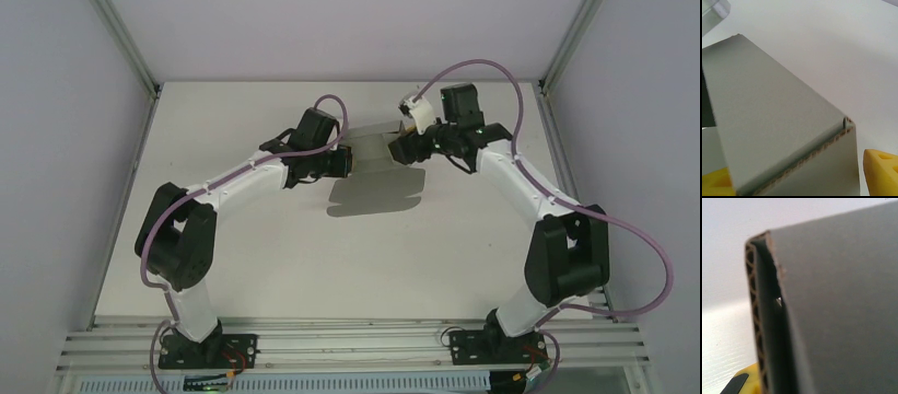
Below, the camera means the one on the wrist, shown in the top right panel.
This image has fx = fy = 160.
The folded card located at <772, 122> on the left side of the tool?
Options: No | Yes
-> Yes
